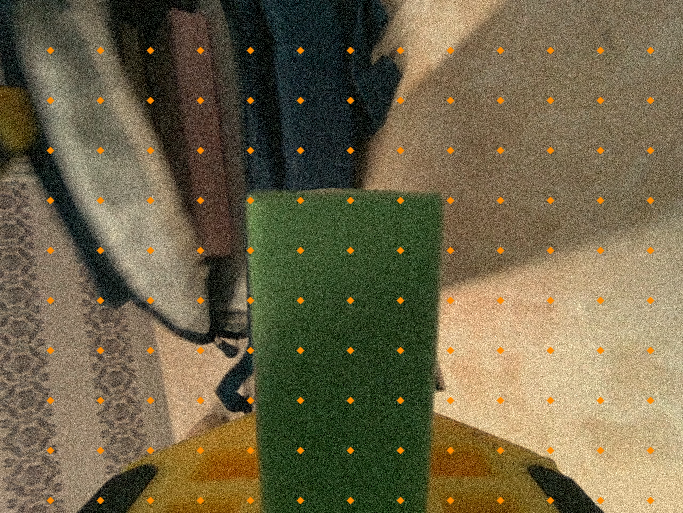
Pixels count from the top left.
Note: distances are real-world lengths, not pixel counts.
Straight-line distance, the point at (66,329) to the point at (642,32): 87.2 cm.
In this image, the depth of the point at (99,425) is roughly 72.6 cm.
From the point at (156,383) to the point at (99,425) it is 11.2 cm.
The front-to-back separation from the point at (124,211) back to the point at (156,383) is 57.2 cm.
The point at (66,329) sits 74.5 cm from the camera.
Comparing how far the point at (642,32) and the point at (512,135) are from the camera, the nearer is the point at (642,32).
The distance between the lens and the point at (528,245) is 16.8 cm.
